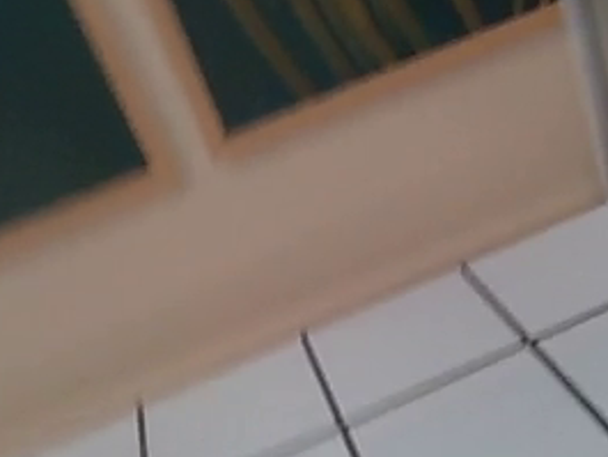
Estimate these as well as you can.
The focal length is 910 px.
1. How distant is pixel <579, 125> from pixel <485, 306> in cm? Leave out the unit.
14.9
2. Compute the depth of pixel <329, 198> in camera coordinates. Answer in cm. Leave out the unit.
53.6
3. What depth would a depth sensor at the camera report for pixel <538, 187> in cm? Leave out the unit.
56.1
4. What depth does the camera see pixel <297, 219> at in cm? Leave out the unit.
53.6
5. Please tell me the depth of pixel <485, 306> as seen from the camera. Answer in cm. Leave out the unit.
47.5
6. In this picture, how far from the camera is pixel <579, 125> in cm? Leave out the unit.
55.2
7. What's the depth to pixel <225, 306> in cm? Leave out the unit.
54.5
8. how far is pixel <297, 219> from pixel <225, 306> in real life
Answer in cm. Leave out the unit.
6.8
